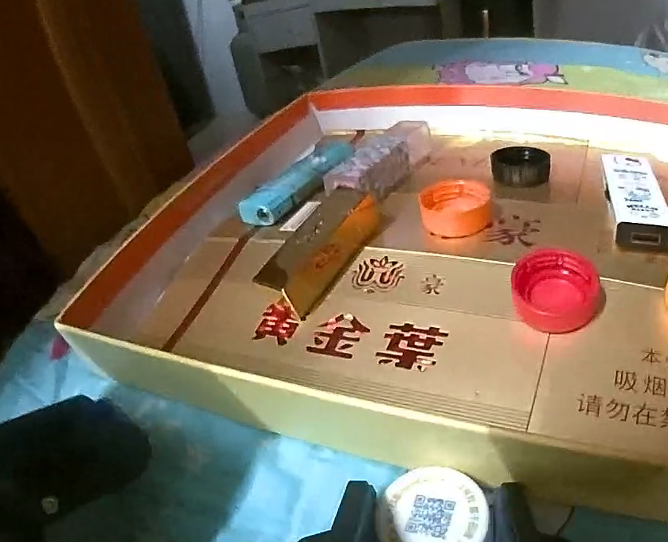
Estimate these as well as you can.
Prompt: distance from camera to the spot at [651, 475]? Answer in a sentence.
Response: The spot at [651, 475] lies at roughly 8.2 centimeters from the camera.

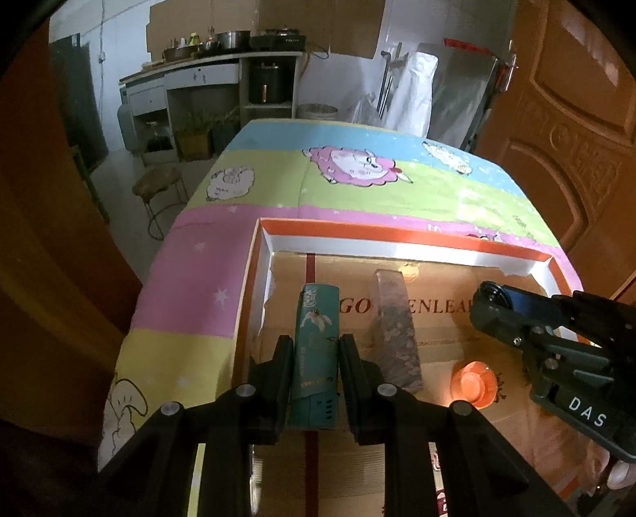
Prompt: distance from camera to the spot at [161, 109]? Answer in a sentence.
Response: The spot at [161, 109] lies at roughly 118.4 centimeters from the camera.

